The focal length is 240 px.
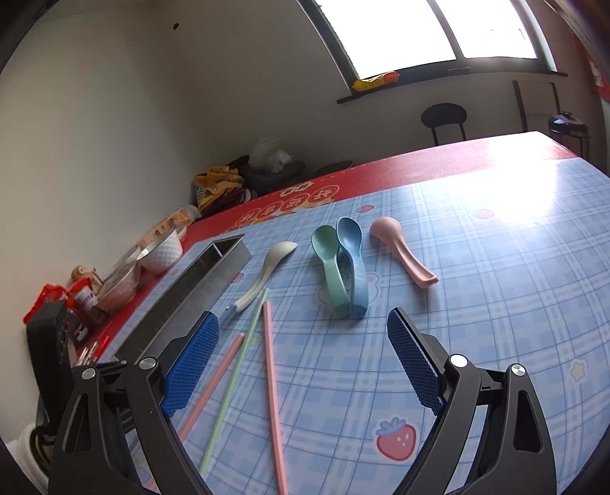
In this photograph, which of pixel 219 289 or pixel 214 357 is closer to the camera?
pixel 214 357

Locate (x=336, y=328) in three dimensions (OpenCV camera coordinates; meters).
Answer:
(0.031, 0.065, 0.195)

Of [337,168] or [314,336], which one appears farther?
[337,168]

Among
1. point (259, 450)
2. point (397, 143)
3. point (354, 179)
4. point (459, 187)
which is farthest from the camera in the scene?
point (397, 143)

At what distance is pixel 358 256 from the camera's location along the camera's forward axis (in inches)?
9.53

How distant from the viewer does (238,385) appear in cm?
18.2

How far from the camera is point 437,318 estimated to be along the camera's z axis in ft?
0.51

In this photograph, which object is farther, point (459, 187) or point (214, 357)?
point (459, 187)

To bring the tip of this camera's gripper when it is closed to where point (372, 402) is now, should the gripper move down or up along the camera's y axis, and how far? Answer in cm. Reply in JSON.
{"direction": "down", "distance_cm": 6.1}

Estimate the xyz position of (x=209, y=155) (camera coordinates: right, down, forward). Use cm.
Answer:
(-54.3, -58.1, 125.1)

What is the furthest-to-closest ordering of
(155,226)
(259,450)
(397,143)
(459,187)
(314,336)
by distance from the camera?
(397,143) > (155,226) > (459,187) > (314,336) > (259,450)

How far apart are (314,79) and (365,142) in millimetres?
445

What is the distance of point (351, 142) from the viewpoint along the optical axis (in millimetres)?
1156

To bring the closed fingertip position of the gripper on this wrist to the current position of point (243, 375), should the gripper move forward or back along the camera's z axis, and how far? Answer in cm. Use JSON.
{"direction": "forward", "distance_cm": 6.1}

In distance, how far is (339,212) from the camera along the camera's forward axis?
1.249 feet

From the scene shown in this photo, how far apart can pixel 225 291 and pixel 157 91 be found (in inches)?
52.32

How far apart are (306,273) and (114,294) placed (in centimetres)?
52.2

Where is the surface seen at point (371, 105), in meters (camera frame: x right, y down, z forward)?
(0.361, -0.760, 1.000)

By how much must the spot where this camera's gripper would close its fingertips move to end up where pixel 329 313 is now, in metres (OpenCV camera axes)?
(0.025, 0.020, 0.084)

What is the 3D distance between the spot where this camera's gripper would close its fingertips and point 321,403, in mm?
71

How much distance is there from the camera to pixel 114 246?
0.73 metres

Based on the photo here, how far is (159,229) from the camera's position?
2.656 ft

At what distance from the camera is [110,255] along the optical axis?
2.338ft

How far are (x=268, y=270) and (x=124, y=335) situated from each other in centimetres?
36.2

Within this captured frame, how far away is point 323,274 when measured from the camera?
0.27 m

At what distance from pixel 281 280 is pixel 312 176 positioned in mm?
1142

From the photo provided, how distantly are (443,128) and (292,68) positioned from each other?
85.5 centimetres
